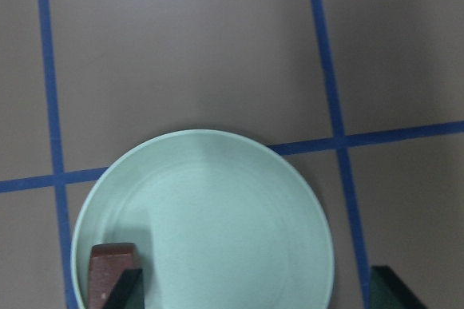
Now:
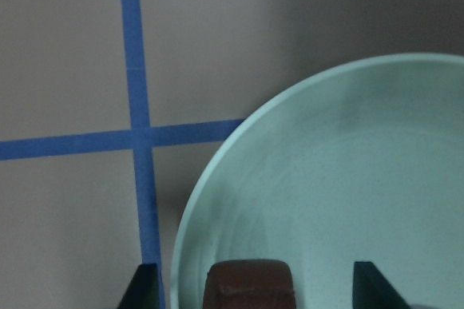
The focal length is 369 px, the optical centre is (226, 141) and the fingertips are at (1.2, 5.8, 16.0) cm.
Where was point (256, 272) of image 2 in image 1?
[114, 247]
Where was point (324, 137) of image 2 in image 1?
[163, 174]
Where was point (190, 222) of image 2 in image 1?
[82, 224]
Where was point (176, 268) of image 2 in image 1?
[74, 250]
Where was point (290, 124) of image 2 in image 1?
[140, 167]
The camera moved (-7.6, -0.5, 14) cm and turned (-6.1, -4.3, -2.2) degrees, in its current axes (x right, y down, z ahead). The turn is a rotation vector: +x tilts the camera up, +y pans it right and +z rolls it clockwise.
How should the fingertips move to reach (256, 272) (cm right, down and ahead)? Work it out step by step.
In image 1: (114, 247)
Lens distortion: small
With the camera's turn undone = (114, 247) rotated by (6.1, 4.3, 2.2) degrees = (143, 200)
Parallax in x = 143 - 256 = -113 px
Pixels from centre = 143 - 226 = -83 px
Depth = (focal length * move right - pixels from centre * move ahead) / parallax = (369 * (-7.6) - (-83) * 14) / (-113) = (-2804.4 - (-1162)) / (-113) = -1642.4 / (-113) = 14.5 cm
Right of the camera = (x - centre x) * depth / focal length = (256 - 226) * 14.5 / 369 = 1.2 cm
Down from the camera = (y - centre y) * depth / focal length = (272 - 141) * 14.5 / 369 = 5.1 cm
Offset = (right, down, depth) - fingertips = (1.2, 5.1, 14.5) - (1.2, 5.8, 16.0) = (0.0, -0.7, -1.5) cm
Would the fingertips close on that exact spot? yes
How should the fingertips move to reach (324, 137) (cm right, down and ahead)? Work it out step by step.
In image 1: (163, 174)
Lens distortion: small
With the camera's turn undone = (163, 174) rotated by (6.1, 4.3, 2.2) degrees = (191, 133)
Parallax in x = 191 - 324 = -133 px
Pixels from centre = 191 - 226 = -35 px
Depth = (focal length * move right - pixels from centre * move ahead) / parallax = (369 * (-7.6) - (-35) * 14) / (-133) = (-2804.4 - (-490)) / (-133) = -2314.4 / (-133) = 17.4 cm
Right of the camera = (x - centre x) * depth / focal length = (324 - 226) * 17.4 / 369 = 4.6 cm
Down from the camera = (y - centre y) * depth / focal length = (137 - 141) * 17.4 / 369 = -0.2 cm
Offset = (right, down, depth) - fingertips = (4.6, -0.2, 17.4) - (1.2, 5.8, 16.0) = (3.4, -6.0, 1.4) cm
Would the fingertips close on that exact spot? no
